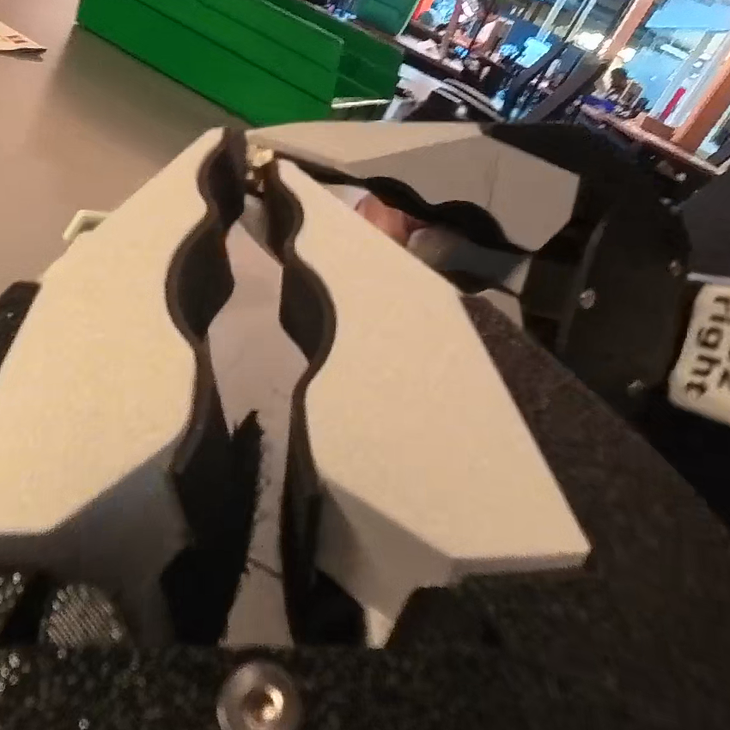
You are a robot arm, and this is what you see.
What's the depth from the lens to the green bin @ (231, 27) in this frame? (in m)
0.547
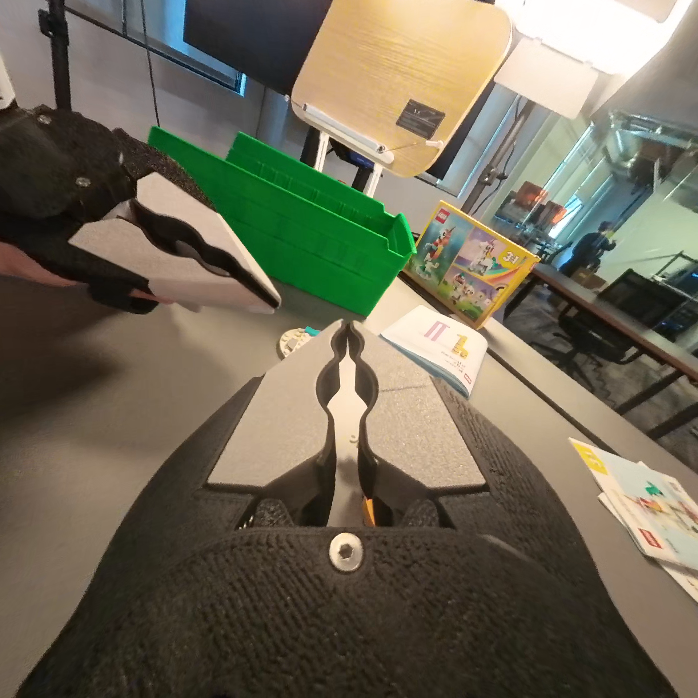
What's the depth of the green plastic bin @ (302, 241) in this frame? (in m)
0.326
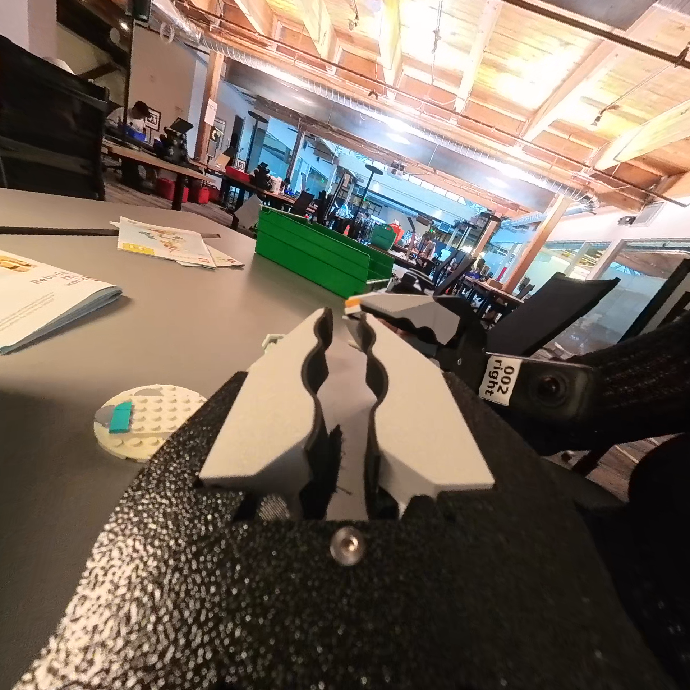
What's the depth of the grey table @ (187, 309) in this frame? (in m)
0.319
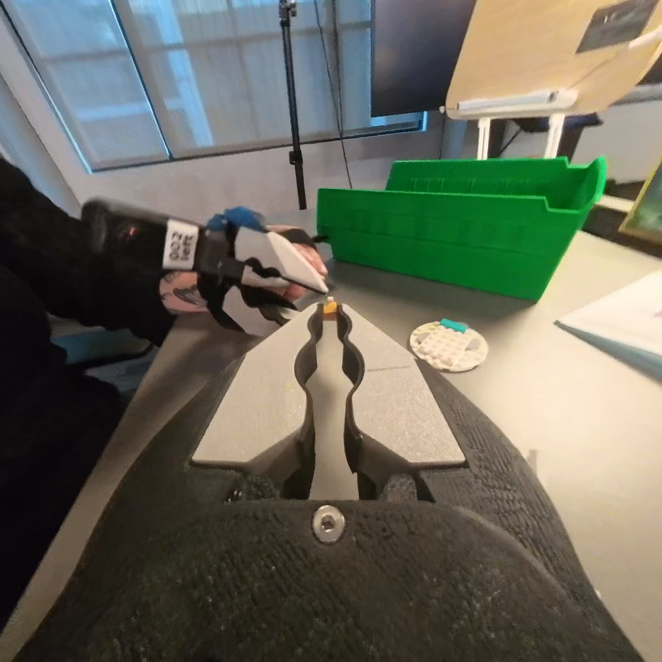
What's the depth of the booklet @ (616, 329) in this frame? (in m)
0.233
